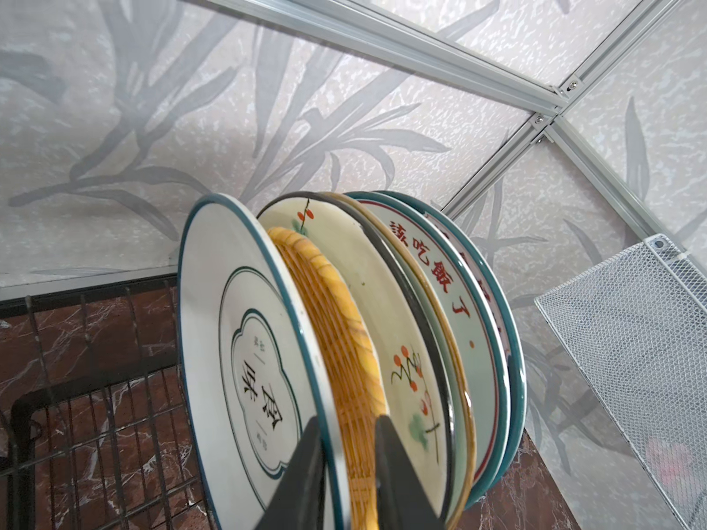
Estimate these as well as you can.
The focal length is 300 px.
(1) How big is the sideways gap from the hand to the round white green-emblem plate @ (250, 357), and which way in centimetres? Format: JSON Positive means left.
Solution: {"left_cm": 5.2}
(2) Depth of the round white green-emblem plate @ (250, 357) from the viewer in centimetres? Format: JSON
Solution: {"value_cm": 15.5}
